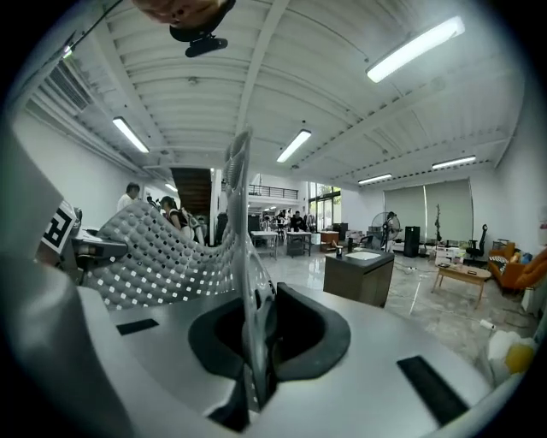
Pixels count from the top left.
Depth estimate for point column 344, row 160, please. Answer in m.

Roughly 2.862 m.

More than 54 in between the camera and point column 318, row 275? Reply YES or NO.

YES

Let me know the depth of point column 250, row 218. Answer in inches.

It's roughly 139.6 in from the lens.

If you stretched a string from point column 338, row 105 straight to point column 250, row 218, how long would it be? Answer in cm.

Around 310.9 cm.

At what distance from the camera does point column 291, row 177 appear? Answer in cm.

About 365.0 cm.

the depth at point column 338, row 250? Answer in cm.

Roughly 115.4 cm.

